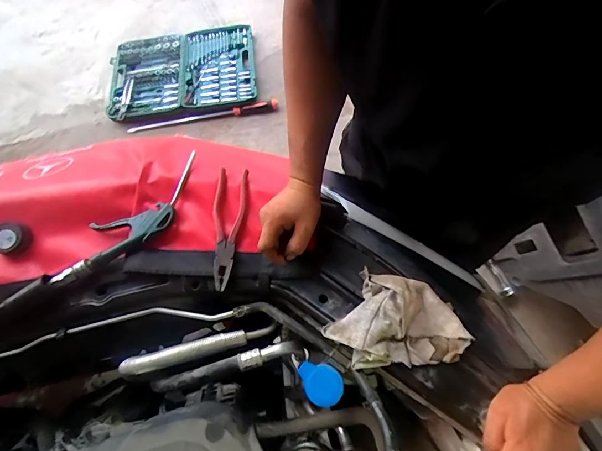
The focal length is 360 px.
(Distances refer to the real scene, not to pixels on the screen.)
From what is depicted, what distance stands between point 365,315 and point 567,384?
0.720 feet

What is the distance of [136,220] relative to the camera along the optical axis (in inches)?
22.26

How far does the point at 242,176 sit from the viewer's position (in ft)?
2.00

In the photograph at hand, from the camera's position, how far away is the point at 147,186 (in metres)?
0.58

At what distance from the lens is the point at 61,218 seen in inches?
23.15

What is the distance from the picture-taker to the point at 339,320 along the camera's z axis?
49.2 cm

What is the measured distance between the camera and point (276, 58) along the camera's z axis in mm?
1658

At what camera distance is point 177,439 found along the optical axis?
418 mm

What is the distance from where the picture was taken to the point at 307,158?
0.51 m

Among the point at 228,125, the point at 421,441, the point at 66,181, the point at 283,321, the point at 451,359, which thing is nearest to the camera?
the point at 451,359

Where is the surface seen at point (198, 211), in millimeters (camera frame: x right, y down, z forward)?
(-169, -22, 594)

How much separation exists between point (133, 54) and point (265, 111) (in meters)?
0.70

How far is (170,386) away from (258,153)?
0.41 m

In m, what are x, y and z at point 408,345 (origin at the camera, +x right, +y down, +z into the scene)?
(0.139, 0.154, 0.464)

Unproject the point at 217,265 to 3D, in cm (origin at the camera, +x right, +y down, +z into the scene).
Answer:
(-12.5, 6.0, 54.1)

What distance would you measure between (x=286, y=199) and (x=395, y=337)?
9.23 inches

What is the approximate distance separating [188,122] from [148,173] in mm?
1018

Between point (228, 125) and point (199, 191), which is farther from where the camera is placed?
point (228, 125)

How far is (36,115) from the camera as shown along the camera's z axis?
5.235 ft

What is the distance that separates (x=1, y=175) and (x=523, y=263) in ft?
4.74

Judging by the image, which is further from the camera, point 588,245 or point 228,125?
point 228,125

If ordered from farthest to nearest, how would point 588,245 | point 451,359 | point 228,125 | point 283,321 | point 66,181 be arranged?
point 228,125
point 588,245
point 66,181
point 283,321
point 451,359

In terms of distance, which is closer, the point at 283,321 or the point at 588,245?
the point at 283,321
